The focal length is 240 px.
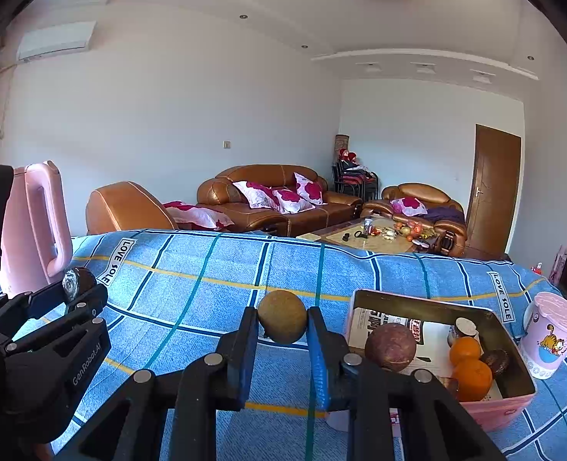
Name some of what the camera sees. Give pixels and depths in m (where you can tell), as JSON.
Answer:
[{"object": "tan round fruit", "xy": [281, 322], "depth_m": 0.103}, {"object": "oranges", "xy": [468, 367]}, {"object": "pink open box", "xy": [507, 405]}, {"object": "cup", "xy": [550, 333]}, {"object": "blue checked tabletop cloth", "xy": [208, 280], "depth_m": 0.298}]

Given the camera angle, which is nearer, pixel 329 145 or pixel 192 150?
pixel 192 150

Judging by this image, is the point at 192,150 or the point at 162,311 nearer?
the point at 162,311

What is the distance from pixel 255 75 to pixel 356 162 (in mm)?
2417

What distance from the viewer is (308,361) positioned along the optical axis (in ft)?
0.667

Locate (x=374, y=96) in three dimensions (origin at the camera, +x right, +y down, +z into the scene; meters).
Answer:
(1.700, -2.535, 3.697)

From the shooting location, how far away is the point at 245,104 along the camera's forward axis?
2649mm

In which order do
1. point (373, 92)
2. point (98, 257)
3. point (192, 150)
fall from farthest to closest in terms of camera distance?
point (373, 92)
point (192, 150)
point (98, 257)

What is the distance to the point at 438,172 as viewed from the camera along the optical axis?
3285mm

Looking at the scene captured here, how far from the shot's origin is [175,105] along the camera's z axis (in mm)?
2011

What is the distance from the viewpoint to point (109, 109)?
4.965ft

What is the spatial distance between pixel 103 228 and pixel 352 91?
4594mm

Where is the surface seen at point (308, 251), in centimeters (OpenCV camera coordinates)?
(3.5, 2.9, 32.9)

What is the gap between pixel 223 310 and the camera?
0.265 m

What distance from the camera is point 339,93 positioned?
4.007 metres

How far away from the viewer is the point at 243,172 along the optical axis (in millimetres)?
2624

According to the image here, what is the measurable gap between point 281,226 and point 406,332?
1.968 metres

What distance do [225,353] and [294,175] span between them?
318.1 centimetres
